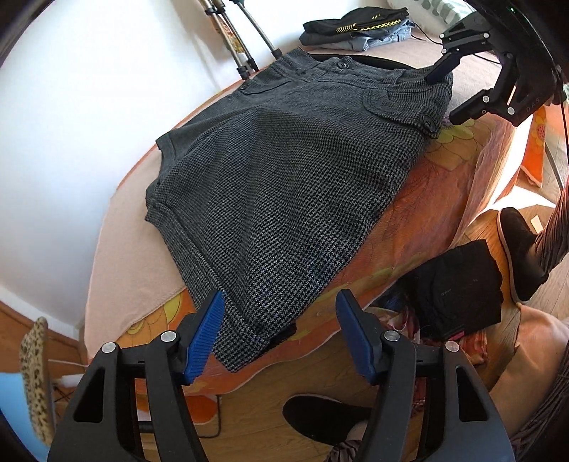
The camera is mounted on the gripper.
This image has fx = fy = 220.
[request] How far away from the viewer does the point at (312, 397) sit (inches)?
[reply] Depth: 14.5 inches.
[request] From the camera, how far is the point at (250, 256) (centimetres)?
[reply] 14.4 centimetres.
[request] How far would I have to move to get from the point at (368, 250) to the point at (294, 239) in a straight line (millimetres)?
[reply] I get 73 millimetres.
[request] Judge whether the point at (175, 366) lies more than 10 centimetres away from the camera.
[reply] No
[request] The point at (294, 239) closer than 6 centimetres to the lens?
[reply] No
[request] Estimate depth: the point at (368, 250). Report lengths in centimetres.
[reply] 17.1 centimetres or so.
